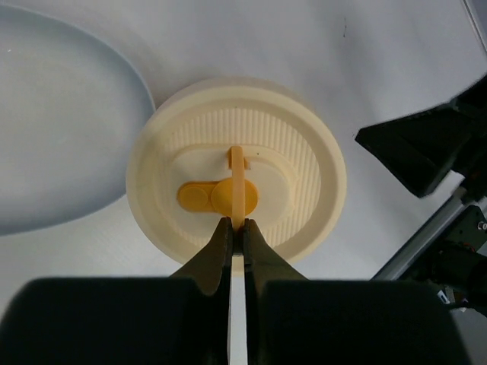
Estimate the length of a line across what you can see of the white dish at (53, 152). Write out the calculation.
Real span ≈ 16.6 cm
Edges: (76, 30), (76, 217)
Span in pixels = 217 - 30 = 187 px
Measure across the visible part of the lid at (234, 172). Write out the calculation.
Real span ≈ 11.0 cm
Edges: (127, 172), (345, 172)
Span in pixels = 345 - 127 = 218 px
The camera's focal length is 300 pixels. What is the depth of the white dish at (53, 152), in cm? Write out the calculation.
Depth = focal length × real span / span in pixels = 300 × 16.6 / 187 = 26.6 cm
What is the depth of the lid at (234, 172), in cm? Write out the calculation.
Depth = focal length × real span / span in pixels = 300 × 11.0 / 218 = 15.1 cm
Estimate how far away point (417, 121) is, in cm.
21.4
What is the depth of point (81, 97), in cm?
28.2
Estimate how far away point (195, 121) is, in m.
0.142
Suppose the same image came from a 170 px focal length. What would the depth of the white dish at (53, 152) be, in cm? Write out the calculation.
Depth = focal length × real span / span in pixels = 170 × 16.6 / 187 = 15.1 cm
